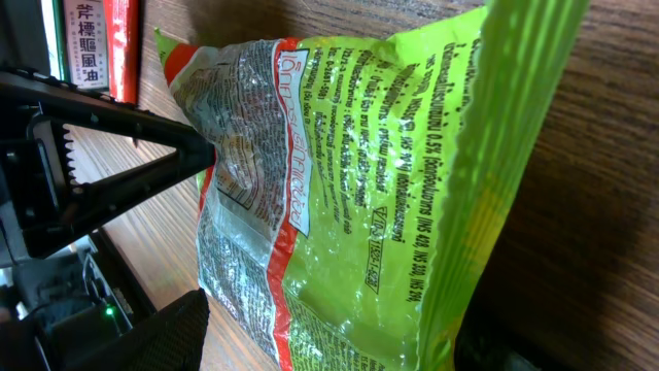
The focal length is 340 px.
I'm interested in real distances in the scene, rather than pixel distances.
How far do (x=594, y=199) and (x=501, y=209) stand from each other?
2.2cm

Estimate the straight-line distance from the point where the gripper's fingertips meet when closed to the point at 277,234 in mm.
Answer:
30

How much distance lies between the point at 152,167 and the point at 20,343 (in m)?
0.31

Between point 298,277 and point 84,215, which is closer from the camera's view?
point 298,277

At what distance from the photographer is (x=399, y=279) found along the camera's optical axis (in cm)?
7.2

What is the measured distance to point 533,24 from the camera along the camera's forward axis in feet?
0.16

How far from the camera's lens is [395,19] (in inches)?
3.29

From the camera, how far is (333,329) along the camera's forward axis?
0.10 metres

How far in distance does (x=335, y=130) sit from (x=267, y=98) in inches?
1.23

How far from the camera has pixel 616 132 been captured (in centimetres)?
6.0

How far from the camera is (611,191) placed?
0.06 meters

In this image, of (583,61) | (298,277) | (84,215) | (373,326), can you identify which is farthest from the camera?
(84,215)

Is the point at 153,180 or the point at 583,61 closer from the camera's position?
the point at 583,61

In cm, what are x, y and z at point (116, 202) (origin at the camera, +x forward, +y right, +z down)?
(13.6, -8.6, 0.7)

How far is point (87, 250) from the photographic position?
0.45m

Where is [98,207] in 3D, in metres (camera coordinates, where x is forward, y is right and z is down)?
(0.131, -0.090, 0.009)

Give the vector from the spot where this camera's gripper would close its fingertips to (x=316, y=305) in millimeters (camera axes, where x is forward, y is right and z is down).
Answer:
(5, -3, 1)

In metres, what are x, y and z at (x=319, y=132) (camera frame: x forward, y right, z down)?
(0.079, -0.002, -0.012)

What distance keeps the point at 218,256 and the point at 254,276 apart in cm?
3.0

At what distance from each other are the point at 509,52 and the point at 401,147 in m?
0.02

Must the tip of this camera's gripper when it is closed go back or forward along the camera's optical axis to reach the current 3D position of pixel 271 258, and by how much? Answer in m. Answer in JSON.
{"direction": "forward", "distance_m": 0.021}

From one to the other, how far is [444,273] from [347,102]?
0.04 metres

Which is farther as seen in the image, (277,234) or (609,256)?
(277,234)

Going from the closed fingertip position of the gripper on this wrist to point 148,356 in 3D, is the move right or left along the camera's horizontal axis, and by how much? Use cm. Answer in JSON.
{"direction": "left", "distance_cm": 3.4}

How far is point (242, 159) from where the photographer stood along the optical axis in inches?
4.77

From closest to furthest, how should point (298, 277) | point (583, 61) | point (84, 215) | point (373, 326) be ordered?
1. point (583, 61)
2. point (373, 326)
3. point (298, 277)
4. point (84, 215)

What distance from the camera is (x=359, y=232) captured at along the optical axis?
0.08m
